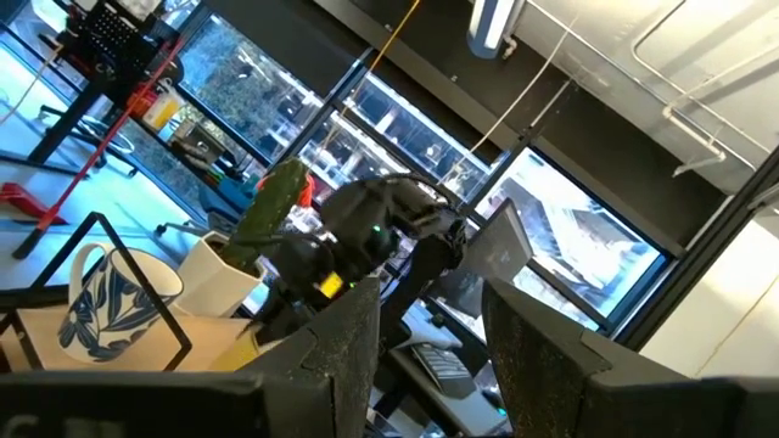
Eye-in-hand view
Measured at the fingertips, my distance to the mug is 0.420 metres.
